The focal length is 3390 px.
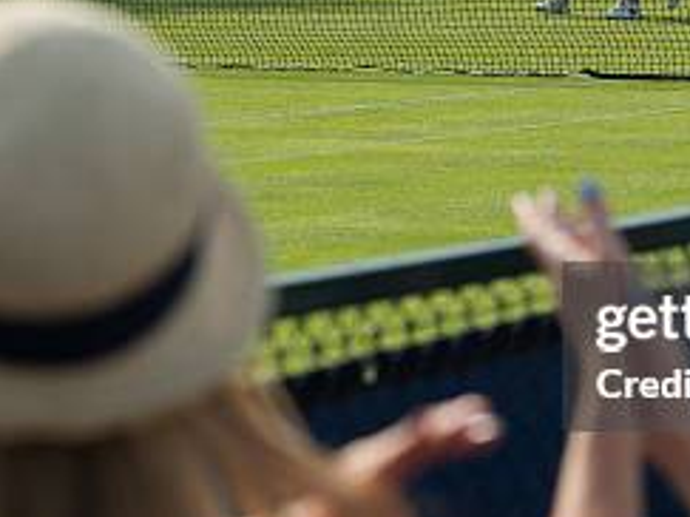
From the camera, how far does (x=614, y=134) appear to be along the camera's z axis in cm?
1503

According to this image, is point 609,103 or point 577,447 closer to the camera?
point 577,447

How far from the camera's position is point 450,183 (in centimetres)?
1334

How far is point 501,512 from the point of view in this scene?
4.60m

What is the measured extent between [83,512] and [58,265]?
19cm

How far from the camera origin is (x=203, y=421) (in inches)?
105

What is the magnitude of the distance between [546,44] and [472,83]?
2.89 meters

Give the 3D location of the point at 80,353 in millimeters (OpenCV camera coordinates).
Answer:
(-201, 72, 2588)

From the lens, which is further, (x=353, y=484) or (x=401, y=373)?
(x=401, y=373)

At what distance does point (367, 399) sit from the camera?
431 cm

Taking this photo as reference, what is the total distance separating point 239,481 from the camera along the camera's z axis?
2.72m

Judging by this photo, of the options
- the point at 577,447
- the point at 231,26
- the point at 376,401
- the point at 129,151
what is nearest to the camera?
the point at 129,151

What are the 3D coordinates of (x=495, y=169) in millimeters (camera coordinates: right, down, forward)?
(612, -364, 13783)

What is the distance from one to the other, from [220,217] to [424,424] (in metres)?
0.41

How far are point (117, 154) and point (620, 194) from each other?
34.0 ft

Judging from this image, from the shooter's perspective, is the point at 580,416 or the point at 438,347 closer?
the point at 580,416

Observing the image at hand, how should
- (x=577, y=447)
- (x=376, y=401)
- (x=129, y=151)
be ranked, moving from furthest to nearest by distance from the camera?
(x=376, y=401), (x=577, y=447), (x=129, y=151)

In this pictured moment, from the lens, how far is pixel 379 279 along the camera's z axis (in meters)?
4.23

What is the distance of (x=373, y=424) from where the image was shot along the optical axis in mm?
4318

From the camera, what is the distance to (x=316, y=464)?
278 centimetres

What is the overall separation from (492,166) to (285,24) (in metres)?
9.39

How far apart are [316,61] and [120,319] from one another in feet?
56.4

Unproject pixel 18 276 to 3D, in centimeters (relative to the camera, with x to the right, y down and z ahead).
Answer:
(-25, 1, 256)
